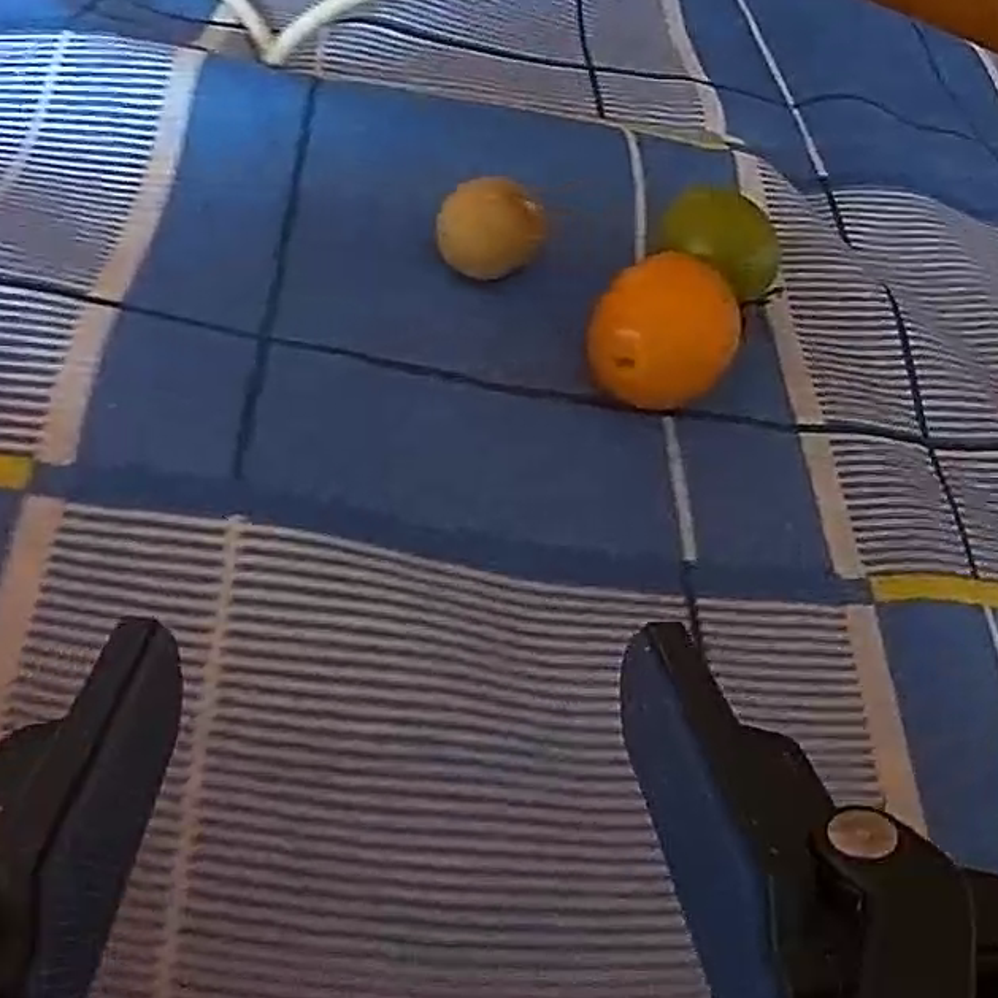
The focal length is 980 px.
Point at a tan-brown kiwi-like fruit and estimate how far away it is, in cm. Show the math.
Position in the image: (487, 229)
Edges: (450, 267), (526, 190)
Size in pixels = √((526 - 450)² + (267 - 190)²) = 108 px
Physical size ≈ 2.7 cm
Distance = focal length · physical size / size in pixels = 980 · 2.7 / 108 = 24.5 cm
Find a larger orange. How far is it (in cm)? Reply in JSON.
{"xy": [665, 329], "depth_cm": 21.1}
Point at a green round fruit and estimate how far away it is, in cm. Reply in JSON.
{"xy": [719, 234], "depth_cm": 23.5}
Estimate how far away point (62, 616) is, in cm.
16.6
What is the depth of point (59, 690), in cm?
15.6
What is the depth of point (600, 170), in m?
0.273
